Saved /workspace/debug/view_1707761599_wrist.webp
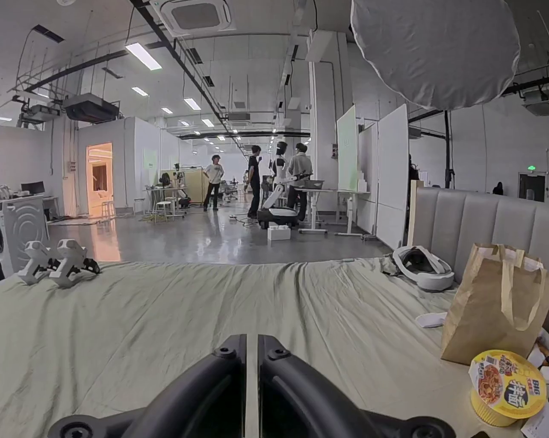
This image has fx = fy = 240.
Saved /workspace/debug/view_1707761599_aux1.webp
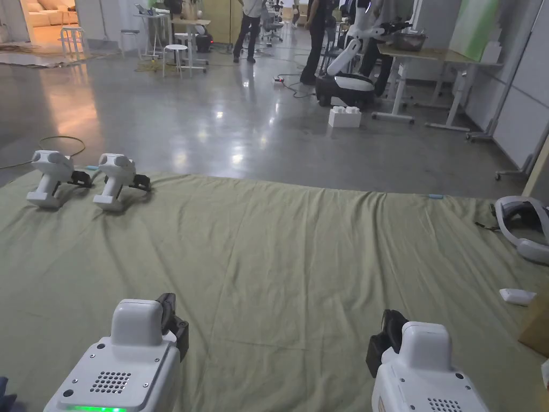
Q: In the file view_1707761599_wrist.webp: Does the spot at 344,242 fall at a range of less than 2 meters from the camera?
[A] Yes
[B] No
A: [B]
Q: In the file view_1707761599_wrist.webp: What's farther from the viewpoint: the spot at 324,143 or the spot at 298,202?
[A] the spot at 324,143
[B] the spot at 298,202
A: [A]
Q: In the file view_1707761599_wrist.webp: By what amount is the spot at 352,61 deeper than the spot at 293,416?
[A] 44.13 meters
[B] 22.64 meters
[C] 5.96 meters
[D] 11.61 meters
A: [C]
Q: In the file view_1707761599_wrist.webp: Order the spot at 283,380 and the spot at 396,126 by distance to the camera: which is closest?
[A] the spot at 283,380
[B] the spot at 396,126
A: [A]
